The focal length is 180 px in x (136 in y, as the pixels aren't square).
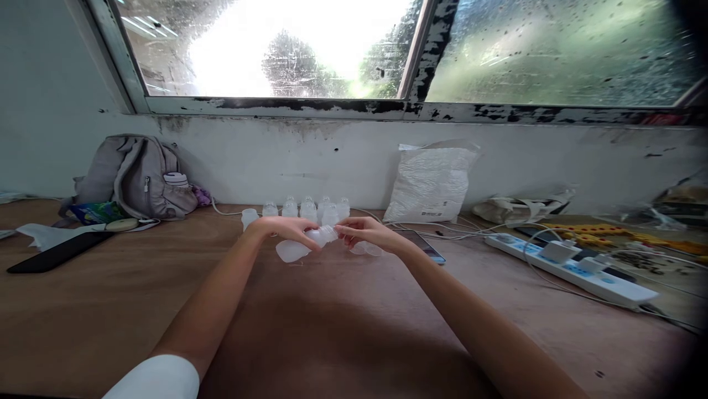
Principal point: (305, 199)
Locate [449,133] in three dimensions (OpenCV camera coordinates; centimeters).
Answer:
(45.4, -27.8, 55.4)

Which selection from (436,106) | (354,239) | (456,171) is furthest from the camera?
(436,106)

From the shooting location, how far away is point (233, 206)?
717 millimetres

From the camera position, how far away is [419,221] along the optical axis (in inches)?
22.74

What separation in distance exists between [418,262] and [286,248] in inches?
8.36

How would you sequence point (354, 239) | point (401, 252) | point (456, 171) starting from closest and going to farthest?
1. point (401, 252)
2. point (354, 239)
3. point (456, 171)

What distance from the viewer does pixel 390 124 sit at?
0.553 meters

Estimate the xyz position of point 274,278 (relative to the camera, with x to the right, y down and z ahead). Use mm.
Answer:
(-64, 213, 362)

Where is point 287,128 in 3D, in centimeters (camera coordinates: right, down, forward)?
(-5.9, -31.0, 57.6)

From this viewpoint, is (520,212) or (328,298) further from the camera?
(520,212)

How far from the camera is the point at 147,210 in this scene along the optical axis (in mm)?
593

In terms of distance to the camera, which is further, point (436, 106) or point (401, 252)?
point (436, 106)

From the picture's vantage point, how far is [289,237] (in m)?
0.283

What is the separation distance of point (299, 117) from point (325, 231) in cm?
51.4

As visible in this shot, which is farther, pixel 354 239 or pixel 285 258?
pixel 354 239

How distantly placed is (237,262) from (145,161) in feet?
1.938

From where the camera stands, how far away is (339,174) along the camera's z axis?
25.49 inches

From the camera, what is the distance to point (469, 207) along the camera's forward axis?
2.533 feet

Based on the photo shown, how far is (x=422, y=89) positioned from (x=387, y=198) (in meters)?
0.472

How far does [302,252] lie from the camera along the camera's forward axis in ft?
1.049

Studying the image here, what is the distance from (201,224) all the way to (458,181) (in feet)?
2.706

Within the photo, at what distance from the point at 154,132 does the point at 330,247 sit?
2.485 feet

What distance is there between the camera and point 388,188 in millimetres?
678
